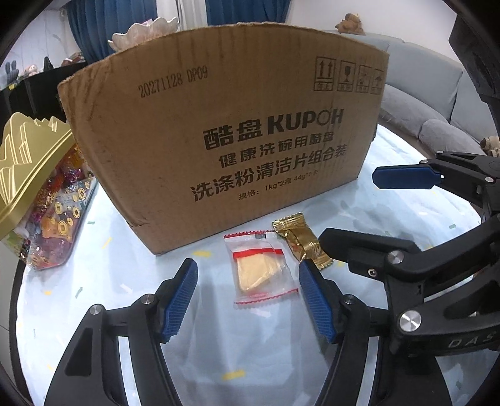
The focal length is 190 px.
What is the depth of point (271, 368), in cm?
9.0
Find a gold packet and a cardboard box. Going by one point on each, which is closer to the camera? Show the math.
Gold packet: pixel (292, 227), depth ~ 15.5 cm
Cardboard box: pixel (202, 131), depth ~ 9.2 cm
Comparison: 9.2 < 15.5
Answer: cardboard box
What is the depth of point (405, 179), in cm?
10.8
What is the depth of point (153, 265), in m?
0.145
